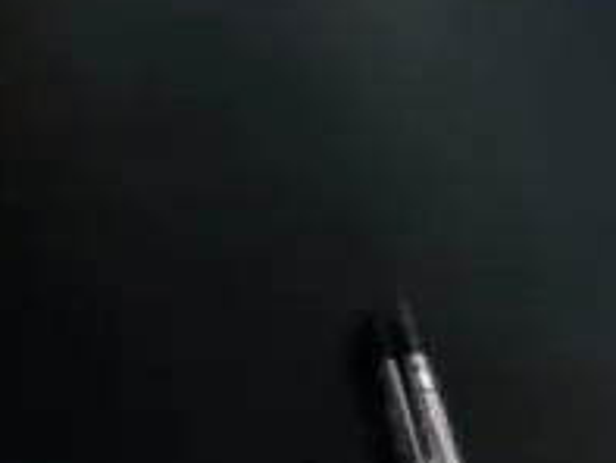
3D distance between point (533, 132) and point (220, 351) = 89 millimetres
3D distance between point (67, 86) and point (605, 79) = 119 millimetres
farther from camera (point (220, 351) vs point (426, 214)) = Point (426, 214)
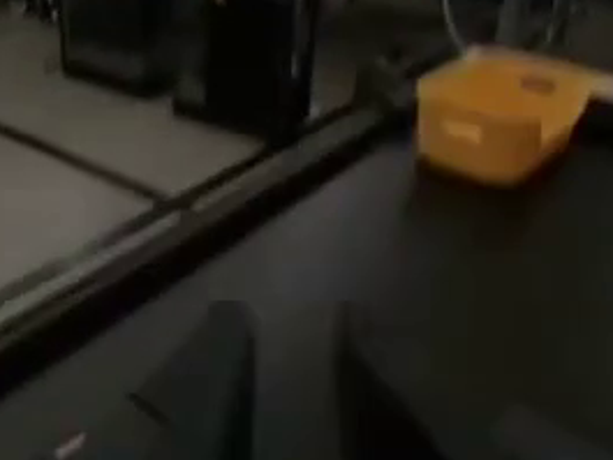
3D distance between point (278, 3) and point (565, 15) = 1590 millimetres
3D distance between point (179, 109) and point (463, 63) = 2241 millimetres
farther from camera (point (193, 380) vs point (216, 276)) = Point (216, 276)
